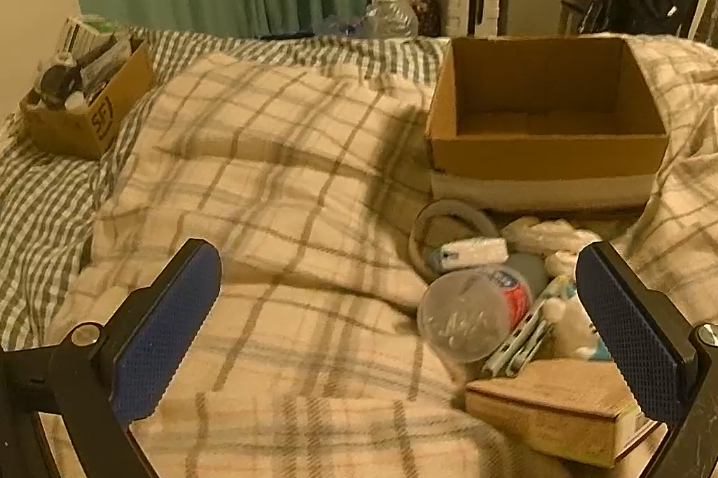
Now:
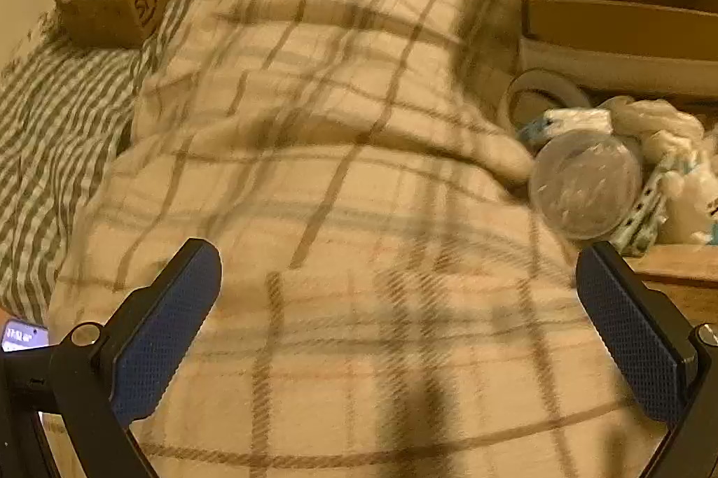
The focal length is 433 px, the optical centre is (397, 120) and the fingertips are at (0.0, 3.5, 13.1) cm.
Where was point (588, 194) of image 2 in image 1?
[470, 323]
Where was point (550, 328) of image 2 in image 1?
[418, 440]
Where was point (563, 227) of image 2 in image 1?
[450, 350]
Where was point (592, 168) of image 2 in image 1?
[474, 302]
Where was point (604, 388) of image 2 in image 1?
out of view
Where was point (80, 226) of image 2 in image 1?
[50, 330]
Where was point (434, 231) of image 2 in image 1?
[325, 363]
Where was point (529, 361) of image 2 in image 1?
[398, 464]
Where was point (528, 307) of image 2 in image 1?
[400, 423]
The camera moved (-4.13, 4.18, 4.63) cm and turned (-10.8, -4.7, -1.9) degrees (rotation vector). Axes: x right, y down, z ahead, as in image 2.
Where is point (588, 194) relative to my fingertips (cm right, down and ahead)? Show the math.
In image 1: (470, 323)
Lens distortion: too large to triangulate
Estimated depth: about 22.0 cm
Right of the camera: about 10.5 cm
Down from the camera: about 4.1 cm
Offset = (right, down, depth) - fingertips = (10.5, 4.1, 22.0) - (0.0, 3.5, 13.1) = (10.5, 0.6, 8.9) cm
Would closing now pinch that exact spot? no
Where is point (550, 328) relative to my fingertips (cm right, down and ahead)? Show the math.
In image 1: (418, 440)
Lens distortion: too large to triangulate
Estimated depth: about 15.7 cm
Right of the camera: about 6.4 cm
Down from the camera: about 8.7 cm
Offset = (right, down, depth) - fingertips = (6.4, 8.7, 15.7) - (0.0, 3.5, 13.1) = (6.4, 5.2, 2.6) cm
Would closing now pinch that exact spot? no
